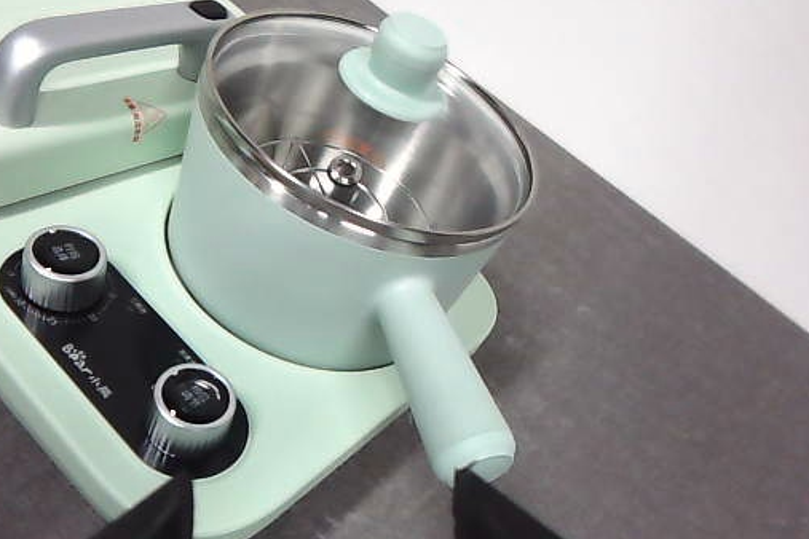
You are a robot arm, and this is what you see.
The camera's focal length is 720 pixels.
Should someone push the small brown emblem at (x=141, y=117) rightward, as the camera sees it, to bring it within the gripper's reach?
Yes
Which side of the cooker at (x=326, y=420), right or left in the camera view, faces away from the small brown emblem at (x=141, y=117)?
Right
If y increases upward from the bottom of the image, is the y of the cooker at (x=326, y=420) minus the y of the small brown emblem at (x=141, y=117) negative or positive?
Negative
